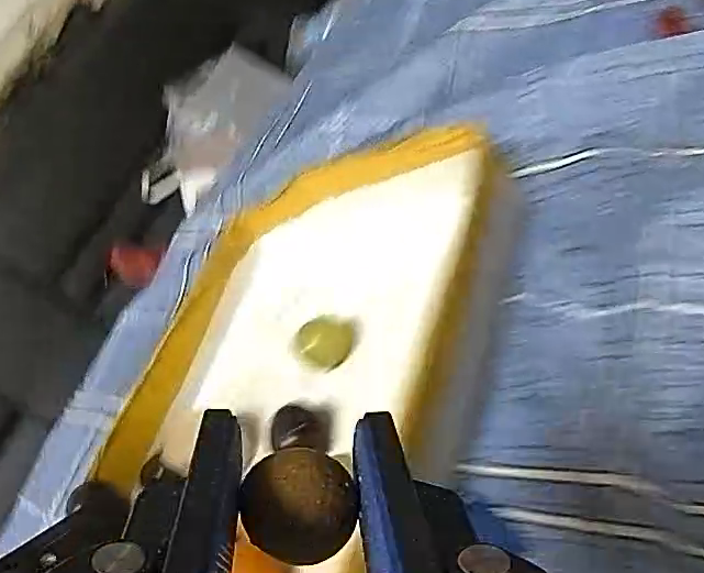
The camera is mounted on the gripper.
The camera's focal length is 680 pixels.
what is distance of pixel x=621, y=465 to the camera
20.0 cm.
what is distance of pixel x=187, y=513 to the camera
8.8 cm.
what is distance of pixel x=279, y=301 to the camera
38.1 cm.
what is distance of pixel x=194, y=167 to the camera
86.6 cm.
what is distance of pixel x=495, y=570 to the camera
7.5 cm.
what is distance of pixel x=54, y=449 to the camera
42.8 cm.
